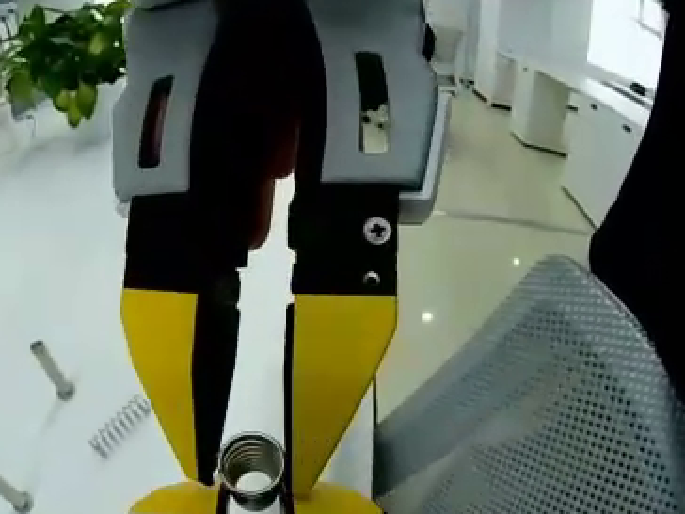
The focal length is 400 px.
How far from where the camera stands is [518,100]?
122.67 inches

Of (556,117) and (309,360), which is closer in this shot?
(309,360)

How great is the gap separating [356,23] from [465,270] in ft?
5.90

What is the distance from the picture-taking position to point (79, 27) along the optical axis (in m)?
0.53

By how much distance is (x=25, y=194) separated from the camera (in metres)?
0.52

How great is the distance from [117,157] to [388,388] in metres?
1.27

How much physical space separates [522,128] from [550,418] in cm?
356.8

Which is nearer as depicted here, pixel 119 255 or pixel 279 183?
pixel 119 255

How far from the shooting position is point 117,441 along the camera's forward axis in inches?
8.68

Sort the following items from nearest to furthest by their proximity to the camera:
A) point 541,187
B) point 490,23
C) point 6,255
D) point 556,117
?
point 6,255 → point 541,187 → point 556,117 → point 490,23

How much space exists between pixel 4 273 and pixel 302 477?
47.6cm

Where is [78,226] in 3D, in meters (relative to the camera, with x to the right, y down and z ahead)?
(-0.337, -0.047, 0.434)

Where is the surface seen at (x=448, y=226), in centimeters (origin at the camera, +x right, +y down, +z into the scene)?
(56.7, -16.4, 206.6)

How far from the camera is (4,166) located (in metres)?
0.63

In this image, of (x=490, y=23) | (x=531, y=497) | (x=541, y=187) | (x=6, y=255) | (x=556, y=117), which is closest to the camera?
(x=531, y=497)

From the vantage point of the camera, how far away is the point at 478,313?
5.119 ft

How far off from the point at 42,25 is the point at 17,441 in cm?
75.3

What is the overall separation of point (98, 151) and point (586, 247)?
93.26 inches

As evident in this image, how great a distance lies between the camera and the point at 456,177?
2.56 meters

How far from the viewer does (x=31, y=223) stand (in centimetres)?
44.1

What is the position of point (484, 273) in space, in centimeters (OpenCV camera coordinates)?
(66.3, 6.5, 176.9)

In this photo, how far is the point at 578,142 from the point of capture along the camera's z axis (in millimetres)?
2311

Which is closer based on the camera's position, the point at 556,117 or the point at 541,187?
the point at 541,187
